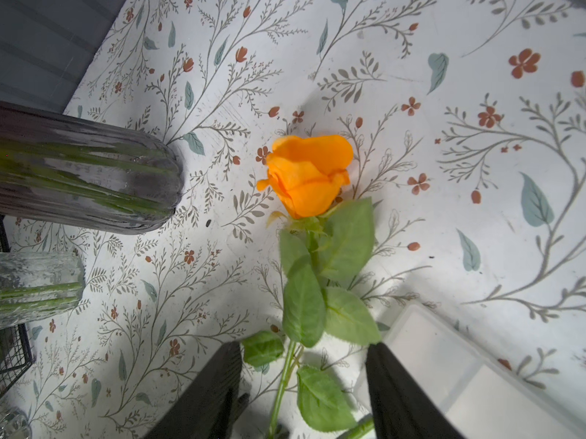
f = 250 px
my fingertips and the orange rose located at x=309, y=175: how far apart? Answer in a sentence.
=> Measured from the fingertips, the orange rose located at x=309, y=175 is 10.1 centimetres away.
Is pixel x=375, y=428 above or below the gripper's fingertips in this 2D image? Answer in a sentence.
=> Pixel x=375, y=428 appears below the gripper's fingertips in the 2D image.
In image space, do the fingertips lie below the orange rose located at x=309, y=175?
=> Yes.
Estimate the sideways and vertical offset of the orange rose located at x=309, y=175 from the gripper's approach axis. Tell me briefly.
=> It's 0.3 centimetres to the left and 3.7 centimetres up.
